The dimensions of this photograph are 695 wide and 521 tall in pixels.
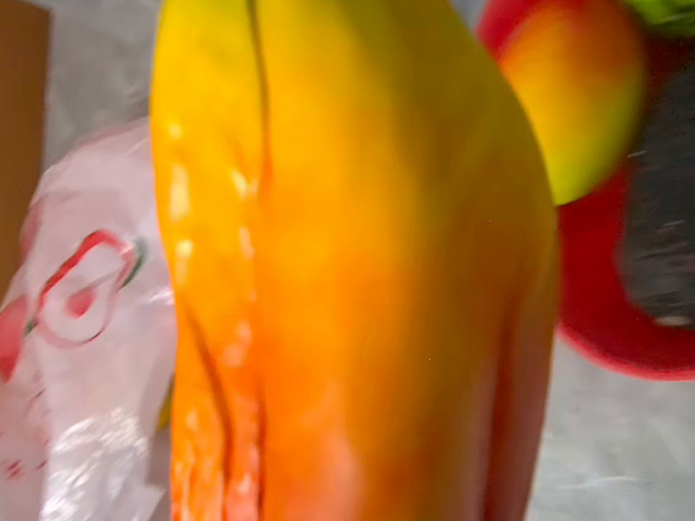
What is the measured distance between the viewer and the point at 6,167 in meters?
0.73

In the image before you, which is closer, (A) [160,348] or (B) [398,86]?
(B) [398,86]

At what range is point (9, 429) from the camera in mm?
339

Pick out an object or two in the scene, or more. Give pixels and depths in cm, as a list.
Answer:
- long orange-red fruit [349, 342]: 5.2 cm

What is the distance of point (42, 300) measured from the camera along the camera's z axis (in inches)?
12.00

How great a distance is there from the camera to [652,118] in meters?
0.18

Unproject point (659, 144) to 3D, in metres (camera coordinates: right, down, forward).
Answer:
(0.096, -0.033, 0.177)

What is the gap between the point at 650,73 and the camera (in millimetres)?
193

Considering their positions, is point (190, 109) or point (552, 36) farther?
point (552, 36)

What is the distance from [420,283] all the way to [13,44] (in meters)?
0.84

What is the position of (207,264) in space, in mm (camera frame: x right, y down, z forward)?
(-13, 1, 55)

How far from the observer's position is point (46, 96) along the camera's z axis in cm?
76.5

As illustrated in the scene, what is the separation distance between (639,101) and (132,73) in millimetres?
491

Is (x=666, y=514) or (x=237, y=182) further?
(x=666, y=514)

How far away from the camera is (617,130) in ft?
0.60

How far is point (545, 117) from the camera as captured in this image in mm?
182

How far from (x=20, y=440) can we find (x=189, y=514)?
33.1 cm

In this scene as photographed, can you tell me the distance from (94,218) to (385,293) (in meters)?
0.29
